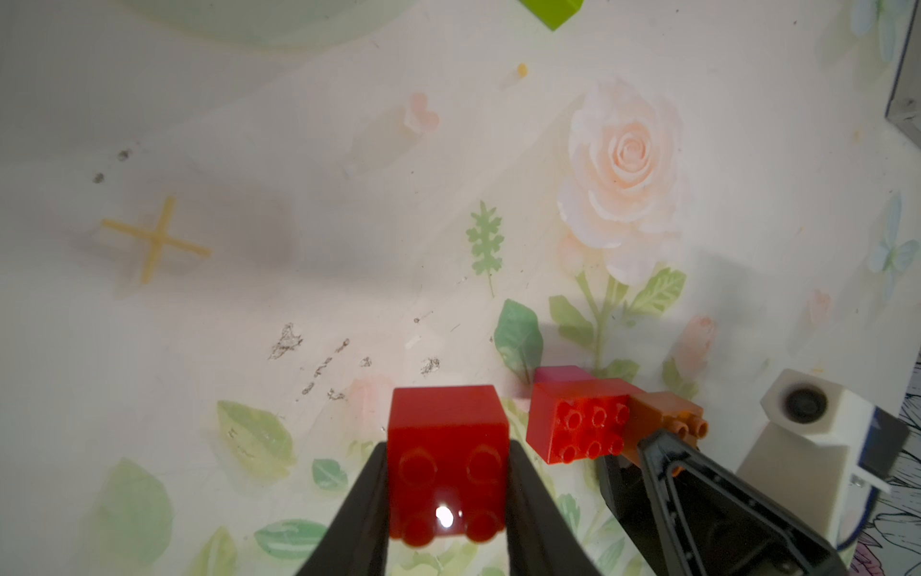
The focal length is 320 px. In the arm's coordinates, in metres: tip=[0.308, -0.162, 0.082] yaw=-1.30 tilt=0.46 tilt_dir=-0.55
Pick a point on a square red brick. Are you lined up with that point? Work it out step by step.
Square red brick: pixel (446, 419)
Going straight down, the gripper lands at: (451, 461)
Gap right in the picture ≈ -0.005 m
Gap up in the picture ≈ 0.020 m
Picture right, in the arm's axes = (cos(yaw), sin(yaw)) = (cos(-1.30), sin(-1.30)) = (0.267, -0.964)
Picture up, in the arm's axes = (-sin(yaw), cos(yaw)) = (0.964, 0.267)
Move = gap right * picture right + gap up * picture up = -0.005 * (0.267, -0.964) + 0.020 * (0.964, 0.267) = (0.018, 0.010) m
Goal = tip + move = (0.308, -0.162) + (0.018, 0.010) = (0.326, -0.152) m
Length of the move = sqrt(0.018^2 + 0.010^2) = 0.021 m
Lined up (within 0.02 m)? 0.021 >= 0.02, so no
